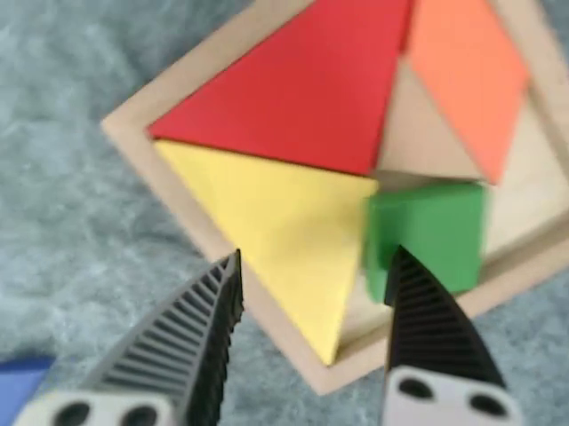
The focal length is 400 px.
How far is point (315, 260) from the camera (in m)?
0.13
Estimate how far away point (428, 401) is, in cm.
7.1
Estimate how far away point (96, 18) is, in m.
0.11
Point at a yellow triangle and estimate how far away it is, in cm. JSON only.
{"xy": [293, 217], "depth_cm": 12.1}
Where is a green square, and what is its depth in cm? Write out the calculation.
Position in the image: (436, 221)
Endpoints: (366, 247), (481, 235)
Span in the image = sqrt((481 - 366)**2 + (247 - 235)**2) = 116 px
Real span ~ 3.3 cm
Distance = focal length * real span / span in the image = 400 * 3.3 / 116 = 11.4 cm
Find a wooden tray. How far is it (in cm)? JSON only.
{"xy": [528, 231], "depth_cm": 12.5}
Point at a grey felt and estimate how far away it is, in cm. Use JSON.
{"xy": [93, 250], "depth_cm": 12.7}
